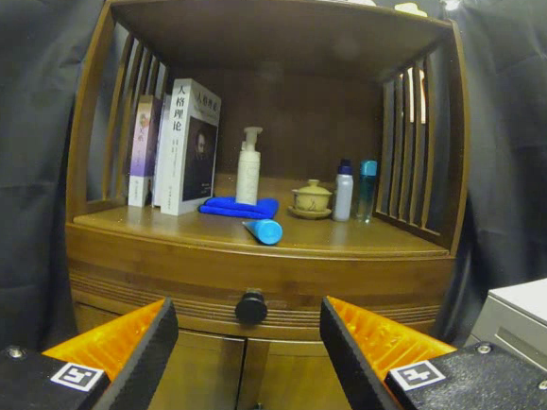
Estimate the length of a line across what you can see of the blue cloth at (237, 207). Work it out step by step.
Real size ≈ 14.8 cm
Endpoints: (200, 206), (278, 209)
Apparent size = √((278 - 200)² + (209 - 206)²) = 78 px
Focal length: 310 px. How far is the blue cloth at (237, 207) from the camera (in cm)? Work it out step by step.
Depth = focal length × real size / apparent size = 310 × 14.8 / 78 = 58.8 cm
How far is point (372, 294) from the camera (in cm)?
34.0
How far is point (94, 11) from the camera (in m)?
1.059
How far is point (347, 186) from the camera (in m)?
0.589
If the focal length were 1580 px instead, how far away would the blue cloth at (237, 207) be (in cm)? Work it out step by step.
Depth = focal length × real size / apparent size = 1580 × 14.8 / 78 = 299.8 cm
